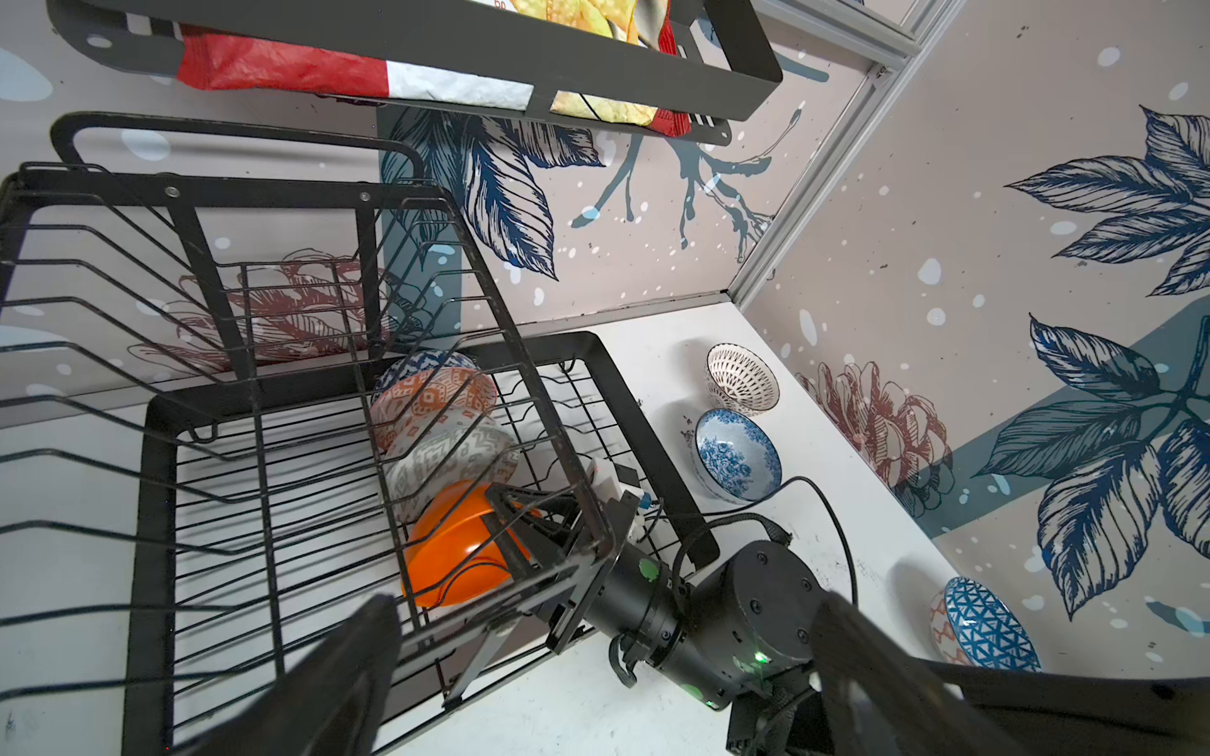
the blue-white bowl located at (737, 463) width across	10.5 cm
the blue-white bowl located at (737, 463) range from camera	56.0 cm
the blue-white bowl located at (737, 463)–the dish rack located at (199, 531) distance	54.2 cm
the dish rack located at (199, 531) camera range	32.9 cm
